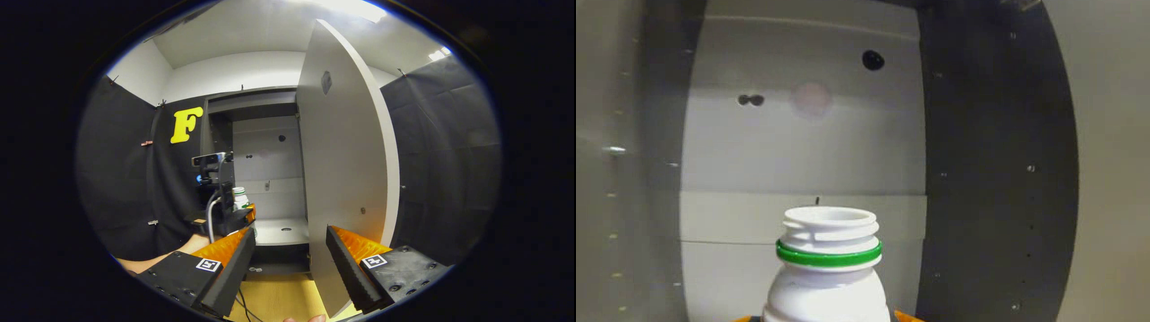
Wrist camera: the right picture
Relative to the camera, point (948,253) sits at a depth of 39.9 centimeters.
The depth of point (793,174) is 40.6 centimeters.
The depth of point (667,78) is 26.9 centimeters.
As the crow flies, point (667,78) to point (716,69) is 12.1 centimeters.
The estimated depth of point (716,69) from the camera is 38.1 centimeters.
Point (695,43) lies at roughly 35.9 centimeters from the camera.
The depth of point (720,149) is 37.4 centimeters.
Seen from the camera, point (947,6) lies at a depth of 40.9 centimeters.
